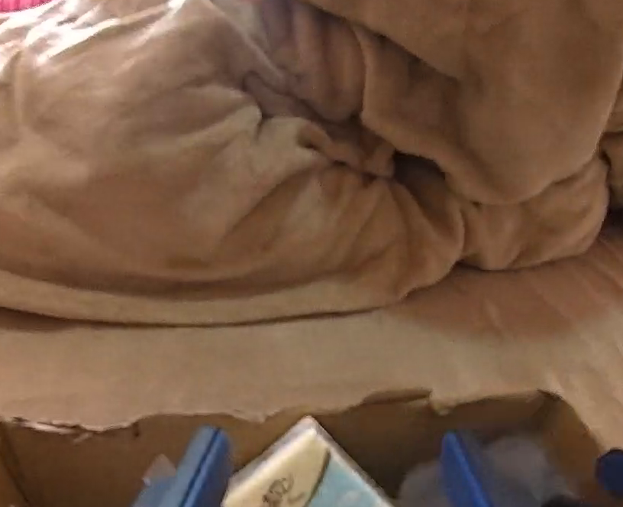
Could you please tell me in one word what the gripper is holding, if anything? Nothing
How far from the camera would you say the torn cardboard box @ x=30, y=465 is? 14.6 cm
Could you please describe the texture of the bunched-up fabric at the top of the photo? Soft, plush and wrinkled
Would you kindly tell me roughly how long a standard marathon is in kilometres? A standard marathon is about 42 kilometres long.
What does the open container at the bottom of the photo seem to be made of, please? Brown cardboard
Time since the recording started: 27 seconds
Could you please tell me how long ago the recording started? 27 seconds ago
